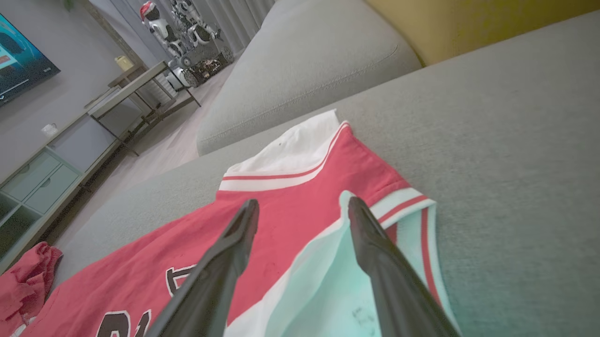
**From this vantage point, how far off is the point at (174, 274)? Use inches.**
Approx. 7.8 inches.

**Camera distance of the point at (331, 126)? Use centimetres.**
Approx. 22.1 centimetres.

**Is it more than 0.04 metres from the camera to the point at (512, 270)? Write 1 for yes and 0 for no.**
1

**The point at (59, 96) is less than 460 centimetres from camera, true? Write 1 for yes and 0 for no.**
1

